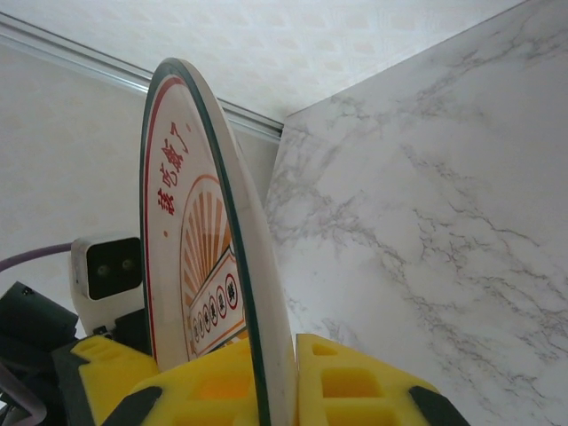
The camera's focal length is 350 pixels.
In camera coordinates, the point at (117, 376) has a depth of 0.17 m.
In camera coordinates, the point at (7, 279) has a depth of 0.58 m.
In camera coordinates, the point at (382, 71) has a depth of 0.45 m.
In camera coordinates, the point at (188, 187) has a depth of 0.17 m.
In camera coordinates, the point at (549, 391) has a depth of 0.22 m.
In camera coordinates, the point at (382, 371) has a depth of 0.07 m.
